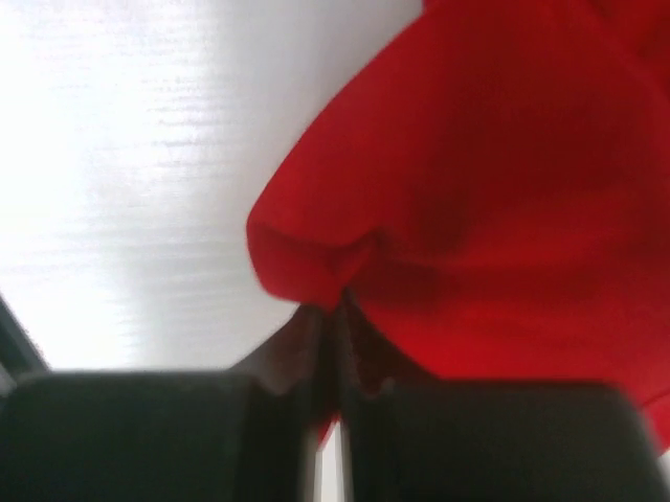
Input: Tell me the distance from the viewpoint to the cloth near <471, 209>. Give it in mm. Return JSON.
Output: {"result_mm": 128}
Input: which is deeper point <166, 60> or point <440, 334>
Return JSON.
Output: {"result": "point <440, 334>"}
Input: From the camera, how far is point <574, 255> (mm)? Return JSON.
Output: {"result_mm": 138}
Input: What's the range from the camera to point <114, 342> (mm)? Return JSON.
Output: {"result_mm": 150}
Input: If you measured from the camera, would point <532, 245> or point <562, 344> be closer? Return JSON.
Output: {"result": "point <532, 245>"}
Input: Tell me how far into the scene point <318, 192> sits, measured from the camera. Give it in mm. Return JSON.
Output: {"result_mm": 120}
